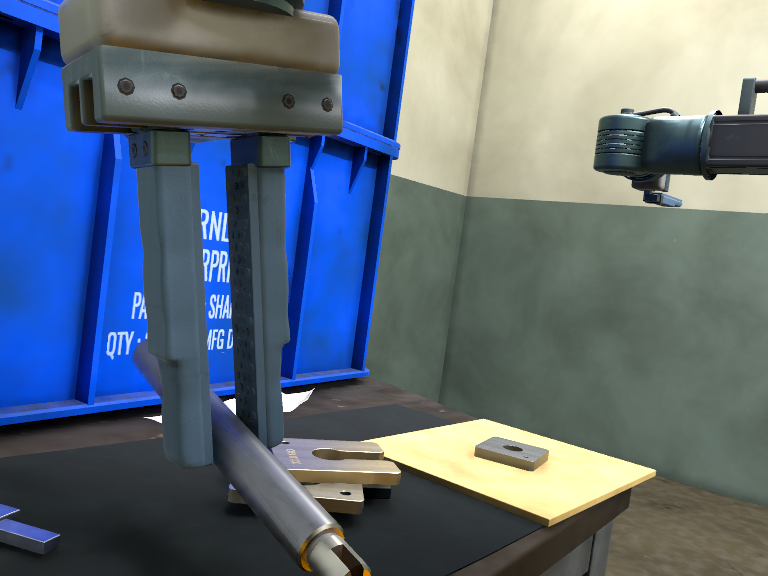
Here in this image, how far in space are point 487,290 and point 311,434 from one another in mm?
2802

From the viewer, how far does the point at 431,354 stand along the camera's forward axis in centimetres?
321.4

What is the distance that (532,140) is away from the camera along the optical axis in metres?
3.071

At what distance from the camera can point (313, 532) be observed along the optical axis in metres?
0.190

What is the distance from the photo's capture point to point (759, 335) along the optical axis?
8.128 feet

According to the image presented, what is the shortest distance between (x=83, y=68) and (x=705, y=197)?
276.9 cm

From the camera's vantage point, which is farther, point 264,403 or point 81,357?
point 81,357

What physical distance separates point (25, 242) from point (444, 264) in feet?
9.463

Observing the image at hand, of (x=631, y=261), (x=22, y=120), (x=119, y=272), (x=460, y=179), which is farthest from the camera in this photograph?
(x=460, y=179)

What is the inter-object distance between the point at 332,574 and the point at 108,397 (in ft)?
0.884

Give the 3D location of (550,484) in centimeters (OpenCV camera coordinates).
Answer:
(9.2, 10.8, 37.5)

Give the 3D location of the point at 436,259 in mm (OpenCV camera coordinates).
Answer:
(242, -132, 3141)

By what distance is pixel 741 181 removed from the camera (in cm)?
253.7

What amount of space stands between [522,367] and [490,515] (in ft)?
9.163

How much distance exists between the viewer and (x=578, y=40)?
2957 mm

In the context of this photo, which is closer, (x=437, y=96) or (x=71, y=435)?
(x=71, y=435)

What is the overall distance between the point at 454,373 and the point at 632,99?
4.747 ft

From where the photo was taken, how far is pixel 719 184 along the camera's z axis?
2.583 m

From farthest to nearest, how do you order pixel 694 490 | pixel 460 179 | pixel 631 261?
1. pixel 460 179
2. pixel 631 261
3. pixel 694 490

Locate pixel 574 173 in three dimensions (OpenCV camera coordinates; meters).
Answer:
(0.823, -0.495, 2.941)

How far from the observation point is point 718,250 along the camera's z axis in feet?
8.447

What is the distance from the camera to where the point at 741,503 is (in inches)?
96.41

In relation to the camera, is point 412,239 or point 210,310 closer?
point 210,310
